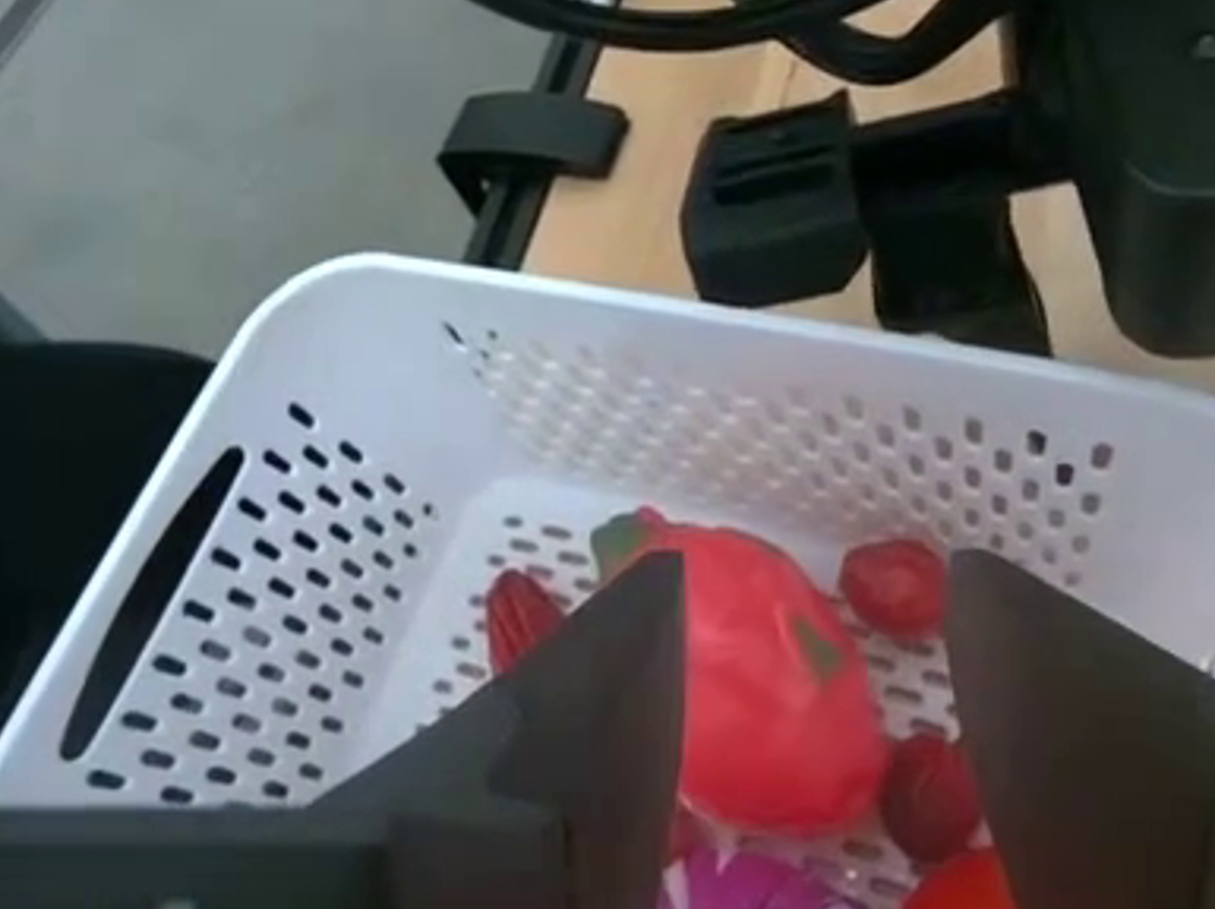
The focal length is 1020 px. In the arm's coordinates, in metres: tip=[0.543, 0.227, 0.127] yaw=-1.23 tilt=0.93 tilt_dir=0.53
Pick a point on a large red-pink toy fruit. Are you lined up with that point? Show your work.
Large red-pink toy fruit: at (758, 677)
Going straight down, the gripper lands at: (924, 783)
Gap right in the picture: about -0.027 m
Gap up in the picture: about 0.016 m
Picture right, in the arm's axes = (cos(yaw), sin(yaw)) = (cos(-1.23), sin(-1.23)) = (0.334, -0.942)
Picture up, in the arm's axes = (-sin(yaw), cos(yaw)) = (0.942, 0.334)
Move = gap right * picture right + gap up * picture up = -0.027 * (0.334, -0.942) + 0.016 * (0.942, 0.334) = (0.006, 0.031) m
New position = tip + move = (0.543, 0.227) + (0.006, 0.031) = (0.549, 0.258) m
Length of the move = sqrt(0.006^2 + 0.031^2) = 0.032 m
Lined up (within 0.02 m)? 0.032 >= 0.02, so no
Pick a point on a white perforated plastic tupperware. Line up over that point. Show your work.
White perforated plastic tupperware: at (367, 544)
Going straight down, the gripper lands at: (924, 783)
Gap right in the picture: about -0.125 m
Gap up in the picture: about 0.059 m
Picture right, in the arm's axes = (cos(yaw), sin(yaw)) = (cos(-1.23), sin(-1.23)) = (0.334, -0.942)
Picture up, in the arm's axes = (-sin(yaw), cos(yaw)) = (0.942, 0.334)
Move = gap right * picture right + gap up * picture up = -0.125 * (0.334, -0.942) + 0.059 * (0.942, 0.334) = (0.014, 0.137) m
New position = tip + move = (0.543, 0.227) + (0.014, 0.137) = (0.557, 0.364) m
Length of the move = sqrt(0.014^2 + 0.137^2) = 0.138 m
Lined up to begin with (within 0.02 m)? 0.138 >= 0.02, so no
